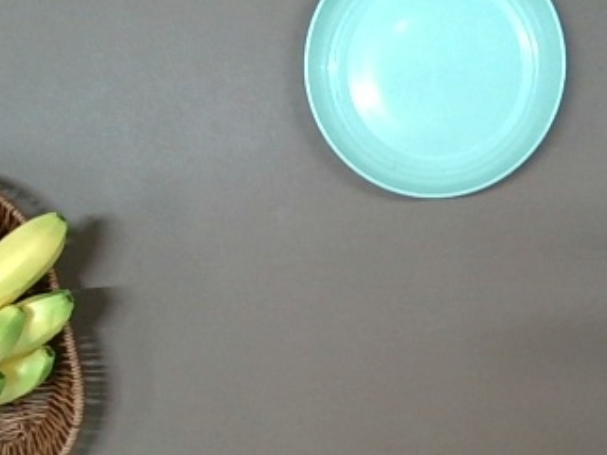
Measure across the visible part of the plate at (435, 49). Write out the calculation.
Physical size ≈ 19.8 cm
Edge pixels: (305, 63), (564, 63)
Apparent size = 564 − 305 = 259 px
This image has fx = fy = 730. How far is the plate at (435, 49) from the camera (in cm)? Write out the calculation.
Distance = focal length × physical size ÷ apparent size = 730 × 19.8 ÷ 259 = 55.8 cm
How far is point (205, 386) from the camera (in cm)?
62.0
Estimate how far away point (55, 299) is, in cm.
55.3
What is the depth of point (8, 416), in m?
0.618
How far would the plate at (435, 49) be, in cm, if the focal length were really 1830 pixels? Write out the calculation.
Distance = focal length × physical size ÷ apparent size = 1830 × 19.8 ÷ 259 = 139.9 cm
